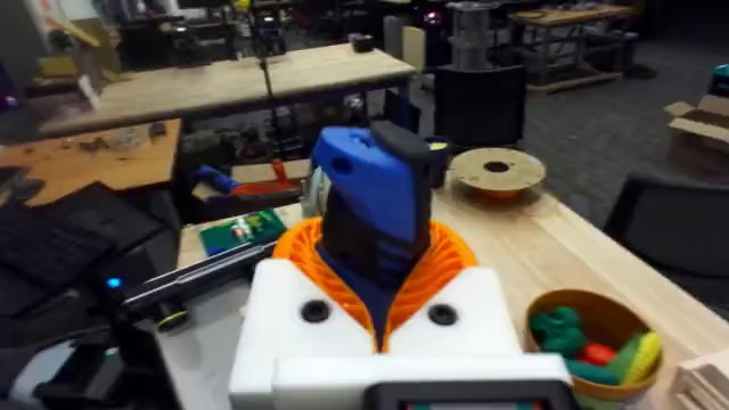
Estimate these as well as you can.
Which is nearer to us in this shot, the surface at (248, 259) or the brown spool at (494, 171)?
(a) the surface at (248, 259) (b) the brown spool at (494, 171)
a

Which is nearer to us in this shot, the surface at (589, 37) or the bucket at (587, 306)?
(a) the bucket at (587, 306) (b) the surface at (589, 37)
a

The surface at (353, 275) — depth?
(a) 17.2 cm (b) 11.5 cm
a

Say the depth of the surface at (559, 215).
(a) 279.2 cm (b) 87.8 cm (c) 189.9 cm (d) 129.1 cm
b

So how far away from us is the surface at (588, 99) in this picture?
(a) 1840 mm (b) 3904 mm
b

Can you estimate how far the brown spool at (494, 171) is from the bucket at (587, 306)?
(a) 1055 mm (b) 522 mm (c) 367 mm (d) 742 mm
b

